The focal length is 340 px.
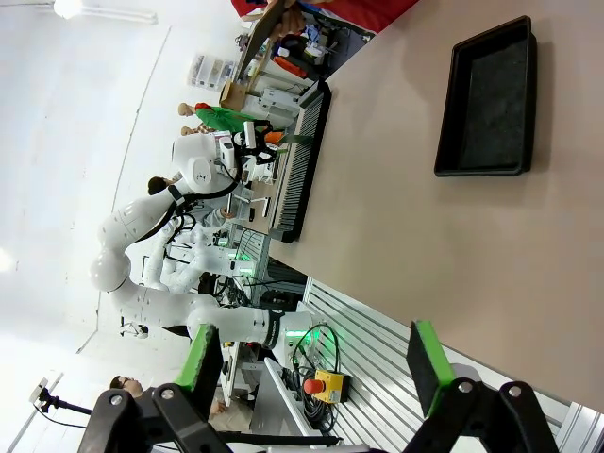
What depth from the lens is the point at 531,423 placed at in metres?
0.069

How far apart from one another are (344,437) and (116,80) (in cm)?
554.1

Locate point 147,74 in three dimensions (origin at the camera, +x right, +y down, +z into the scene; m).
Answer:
(-2.444, -2.504, 4.529)

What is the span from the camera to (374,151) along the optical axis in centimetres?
62.4

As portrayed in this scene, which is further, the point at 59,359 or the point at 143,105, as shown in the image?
the point at 143,105

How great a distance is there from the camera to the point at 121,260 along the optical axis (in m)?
0.835

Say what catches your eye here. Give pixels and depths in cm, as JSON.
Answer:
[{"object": "tray", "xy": [486, 99], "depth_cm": 34.4}]

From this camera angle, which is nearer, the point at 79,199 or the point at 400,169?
the point at 400,169

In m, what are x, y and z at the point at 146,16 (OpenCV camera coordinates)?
(-2.522, -3.492, 4.256)

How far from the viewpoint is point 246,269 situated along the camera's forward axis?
2254 millimetres

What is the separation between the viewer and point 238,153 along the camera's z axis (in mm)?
946

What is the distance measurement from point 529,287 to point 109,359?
5.073 m

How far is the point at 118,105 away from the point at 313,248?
199.41 inches

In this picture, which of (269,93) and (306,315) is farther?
(269,93)

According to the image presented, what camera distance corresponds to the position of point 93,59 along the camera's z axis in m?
4.165

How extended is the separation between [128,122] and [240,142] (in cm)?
463.7

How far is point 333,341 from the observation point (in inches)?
36.43

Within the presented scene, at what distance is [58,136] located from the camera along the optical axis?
4170 mm
